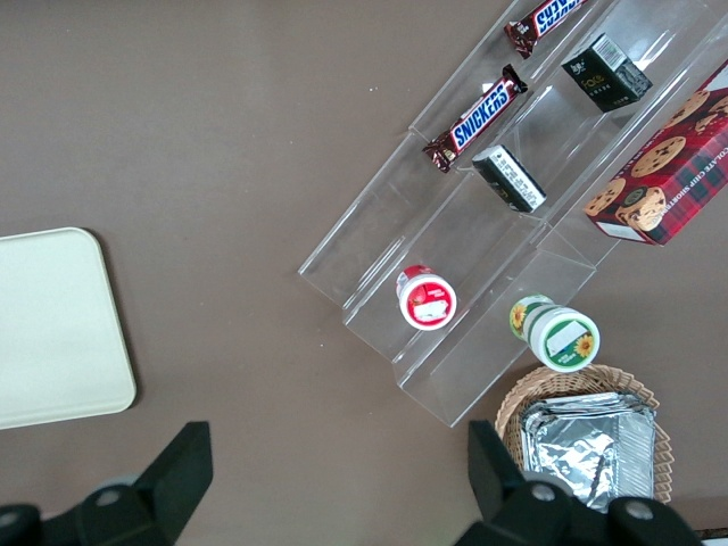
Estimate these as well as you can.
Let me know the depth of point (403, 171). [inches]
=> It's roughly 23 in from the lens.
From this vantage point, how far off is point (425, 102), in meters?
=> The depth is 0.56 m.
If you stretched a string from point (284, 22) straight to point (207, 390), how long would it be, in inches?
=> approx 19 in
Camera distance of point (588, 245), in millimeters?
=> Roughly 501 mm from the viewpoint.
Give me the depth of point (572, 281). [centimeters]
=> Point (572, 281) sits about 48 cm away.
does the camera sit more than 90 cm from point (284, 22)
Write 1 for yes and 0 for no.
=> 0
